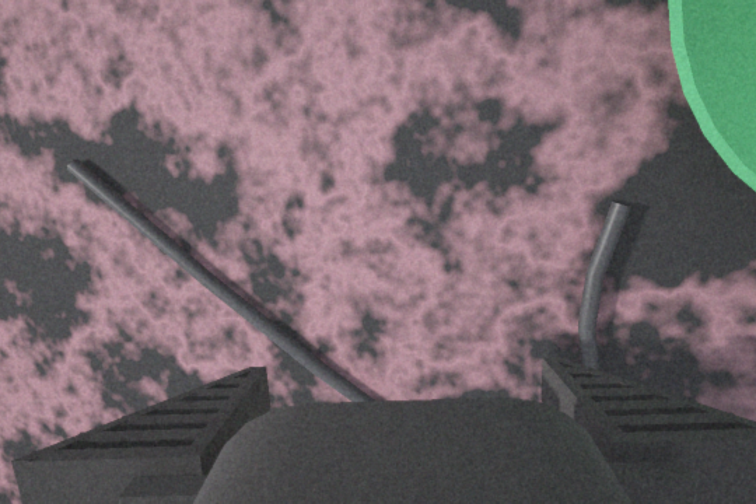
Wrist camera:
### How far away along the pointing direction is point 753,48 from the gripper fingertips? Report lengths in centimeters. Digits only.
2.1

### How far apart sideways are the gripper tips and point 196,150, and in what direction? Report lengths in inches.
3.2 left

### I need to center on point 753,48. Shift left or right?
right

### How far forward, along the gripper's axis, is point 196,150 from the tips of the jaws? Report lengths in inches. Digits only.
2.8

